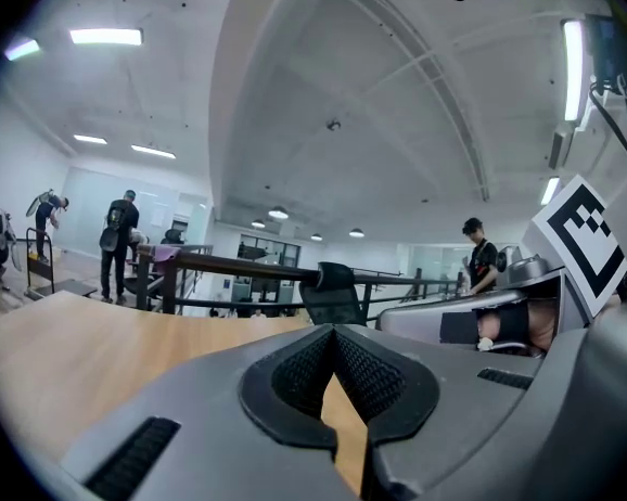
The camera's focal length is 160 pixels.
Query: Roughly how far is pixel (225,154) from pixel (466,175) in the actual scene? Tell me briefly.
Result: About 4.63 m.
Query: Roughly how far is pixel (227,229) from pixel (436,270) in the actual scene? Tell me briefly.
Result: About 7.29 m.
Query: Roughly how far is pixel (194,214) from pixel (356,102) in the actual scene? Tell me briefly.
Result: About 4.82 m.
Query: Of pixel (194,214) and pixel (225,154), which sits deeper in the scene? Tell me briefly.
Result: Pixel (194,214), by depth.
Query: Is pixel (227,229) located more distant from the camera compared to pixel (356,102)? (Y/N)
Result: Y
